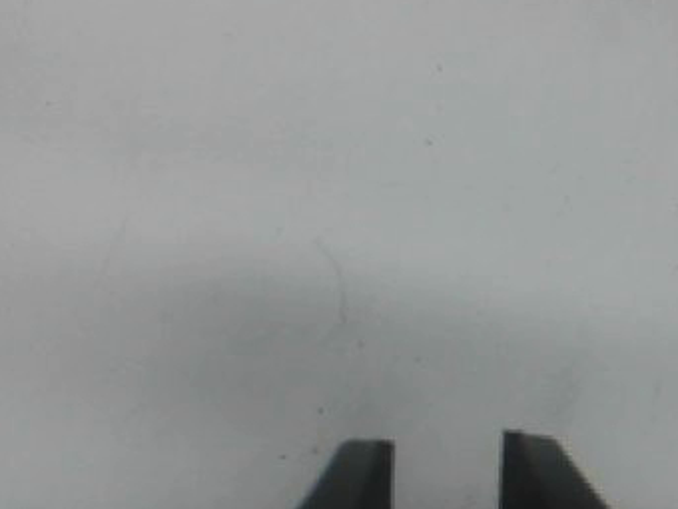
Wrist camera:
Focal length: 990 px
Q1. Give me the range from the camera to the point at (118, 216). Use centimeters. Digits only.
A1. 21.4

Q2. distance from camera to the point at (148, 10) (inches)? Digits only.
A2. 8.1

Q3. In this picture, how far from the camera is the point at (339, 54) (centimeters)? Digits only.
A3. 21.4

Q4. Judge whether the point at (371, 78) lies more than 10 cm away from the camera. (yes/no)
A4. yes

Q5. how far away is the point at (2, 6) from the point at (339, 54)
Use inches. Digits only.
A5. 2.6

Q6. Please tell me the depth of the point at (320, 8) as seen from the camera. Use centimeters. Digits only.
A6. 21.1

